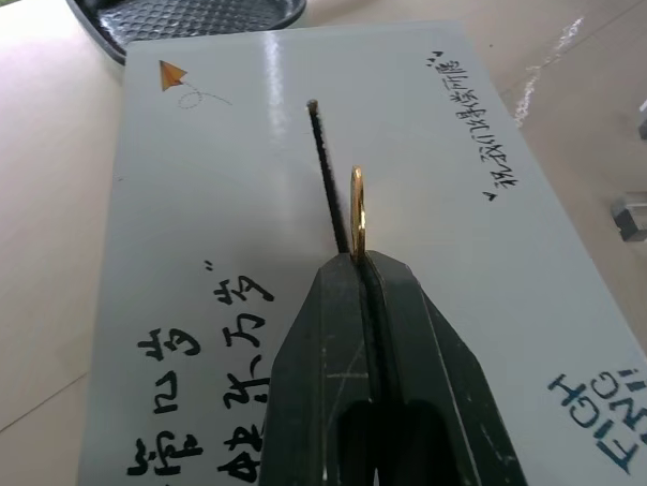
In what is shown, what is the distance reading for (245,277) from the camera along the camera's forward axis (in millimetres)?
105

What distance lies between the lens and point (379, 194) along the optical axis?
0.12 metres

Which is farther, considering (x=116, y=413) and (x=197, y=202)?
(x=197, y=202)

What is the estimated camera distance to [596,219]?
0.960 ft

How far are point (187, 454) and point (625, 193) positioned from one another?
0.34m

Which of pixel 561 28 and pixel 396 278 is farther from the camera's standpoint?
pixel 561 28

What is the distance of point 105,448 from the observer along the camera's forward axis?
0.09 m

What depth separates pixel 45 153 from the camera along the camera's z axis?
11.71 inches

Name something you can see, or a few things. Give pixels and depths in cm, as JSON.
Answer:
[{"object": "gold coin", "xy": [359, 203], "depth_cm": 11.0}]

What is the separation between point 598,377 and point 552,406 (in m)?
0.01

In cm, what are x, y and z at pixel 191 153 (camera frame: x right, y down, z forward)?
(-3.9, -2.6, 12.4)

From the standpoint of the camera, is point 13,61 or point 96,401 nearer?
point 96,401

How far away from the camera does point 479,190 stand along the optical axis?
0.12 metres

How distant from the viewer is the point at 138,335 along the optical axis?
0.10 metres

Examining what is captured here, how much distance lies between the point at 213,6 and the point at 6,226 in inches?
9.62

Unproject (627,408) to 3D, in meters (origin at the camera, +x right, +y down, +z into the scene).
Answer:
(0.071, 0.039, 0.097)

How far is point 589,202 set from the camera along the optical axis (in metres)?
0.30

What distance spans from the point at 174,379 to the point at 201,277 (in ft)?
0.08
